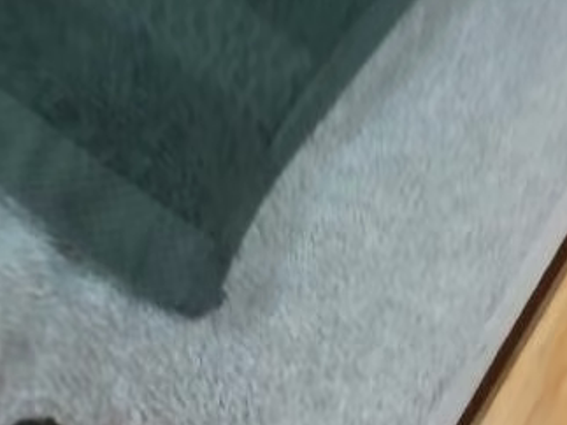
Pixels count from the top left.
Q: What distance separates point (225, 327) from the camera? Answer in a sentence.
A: From where the picture was taken, point (225, 327) is about 0.231 meters away.
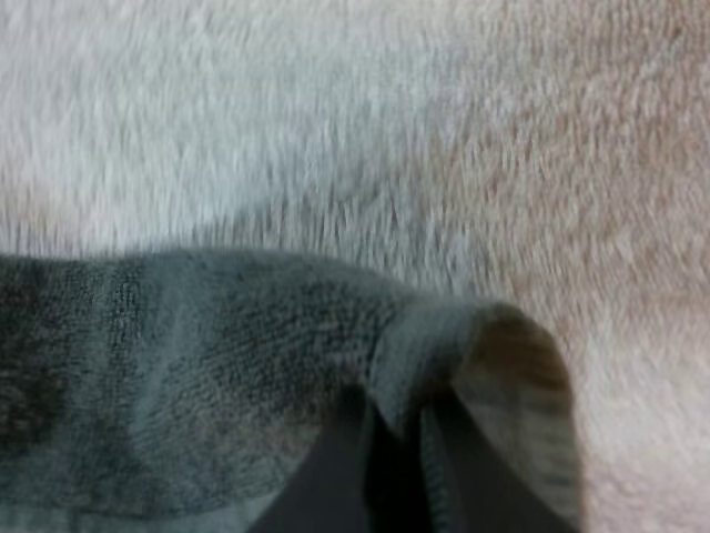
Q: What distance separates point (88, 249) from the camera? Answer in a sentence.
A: From where the picture was taken, point (88, 249) is about 0.241 meters away.
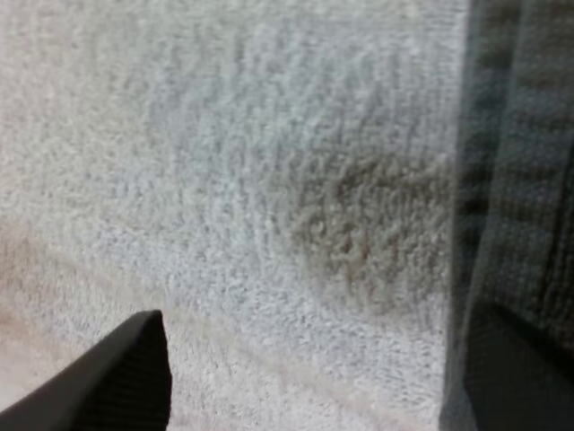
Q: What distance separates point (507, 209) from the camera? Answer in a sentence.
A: From where the picture was taken, point (507, 209) is about 0.114 meters away.
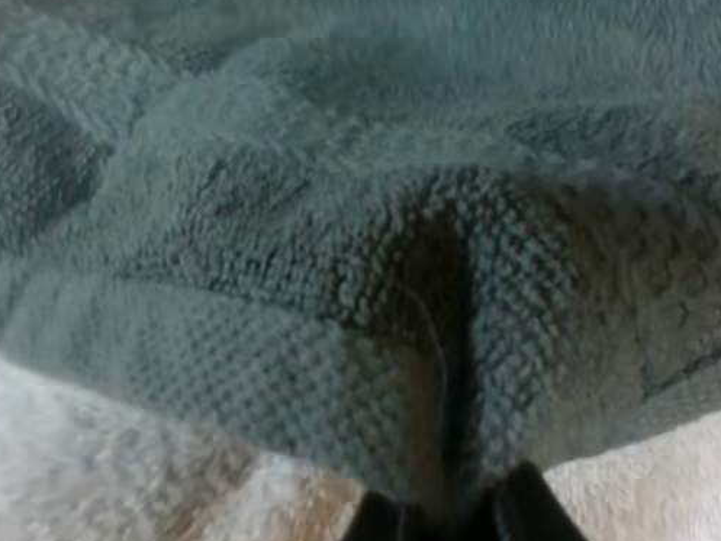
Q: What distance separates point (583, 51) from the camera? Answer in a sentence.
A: From where the picture was taken, point (583, 51) is about 0.196 meters away.
